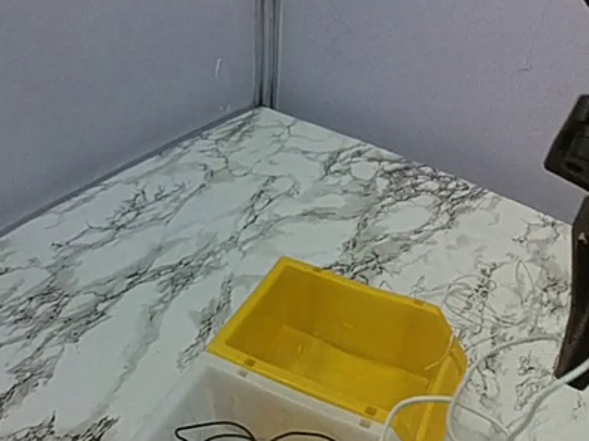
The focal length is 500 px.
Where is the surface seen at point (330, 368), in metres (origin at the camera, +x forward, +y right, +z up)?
(0.425, 0.031, -0.129)

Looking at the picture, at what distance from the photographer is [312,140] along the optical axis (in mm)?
778

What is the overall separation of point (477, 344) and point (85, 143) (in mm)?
555

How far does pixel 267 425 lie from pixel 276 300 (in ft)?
0.371

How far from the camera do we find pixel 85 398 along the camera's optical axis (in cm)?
38.8

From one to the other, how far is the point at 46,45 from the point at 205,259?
333 mm

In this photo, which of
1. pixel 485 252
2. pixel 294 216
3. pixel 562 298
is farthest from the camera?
pixel 294 216

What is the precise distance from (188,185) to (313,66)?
337 mm

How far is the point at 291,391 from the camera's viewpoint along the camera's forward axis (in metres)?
0.318

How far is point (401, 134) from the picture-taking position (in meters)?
0.804

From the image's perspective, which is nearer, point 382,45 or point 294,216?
point 294,216

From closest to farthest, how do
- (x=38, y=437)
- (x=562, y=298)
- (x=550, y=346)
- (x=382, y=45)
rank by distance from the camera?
(x=38, y=437)
(x=550, y=346)
(x=562, y=298)
(x=382, y=45)

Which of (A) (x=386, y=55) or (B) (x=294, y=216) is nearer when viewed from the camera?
(B) (x=294, y=216)

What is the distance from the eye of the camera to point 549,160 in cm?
20.9

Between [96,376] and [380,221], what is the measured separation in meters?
0.372

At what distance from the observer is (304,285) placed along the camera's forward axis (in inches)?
16.67

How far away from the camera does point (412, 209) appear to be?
2.083ft

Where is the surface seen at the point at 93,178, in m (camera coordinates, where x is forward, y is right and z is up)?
(0.681, -0.288, 0.062)

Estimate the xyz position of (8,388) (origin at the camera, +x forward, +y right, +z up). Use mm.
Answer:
(386, -258, -149)

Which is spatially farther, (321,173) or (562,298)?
(321,173)

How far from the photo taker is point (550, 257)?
56.5 cm

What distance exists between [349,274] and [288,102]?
1.592ft

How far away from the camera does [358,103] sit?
82.9 cm
